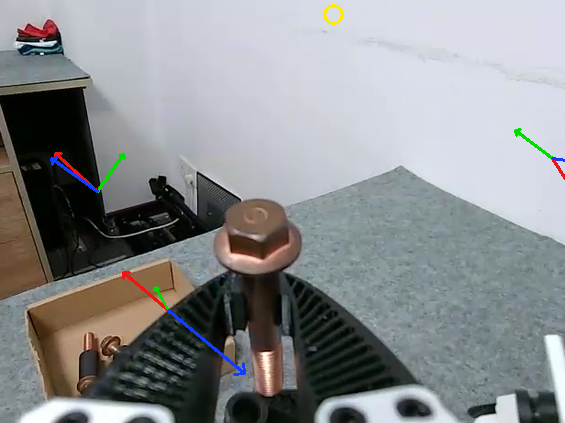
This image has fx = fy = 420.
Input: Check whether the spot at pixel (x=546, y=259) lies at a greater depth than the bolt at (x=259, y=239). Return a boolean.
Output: true
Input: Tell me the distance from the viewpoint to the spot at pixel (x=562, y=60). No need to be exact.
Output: around 57 cm
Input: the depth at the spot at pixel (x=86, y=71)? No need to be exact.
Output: around 154 cm
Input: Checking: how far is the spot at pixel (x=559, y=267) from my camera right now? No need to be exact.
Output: around 56 cm
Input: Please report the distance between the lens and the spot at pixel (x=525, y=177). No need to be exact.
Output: around 65 cm
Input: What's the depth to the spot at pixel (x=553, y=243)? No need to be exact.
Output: around 61 cm
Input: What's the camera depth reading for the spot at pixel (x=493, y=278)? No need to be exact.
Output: around 55 cm
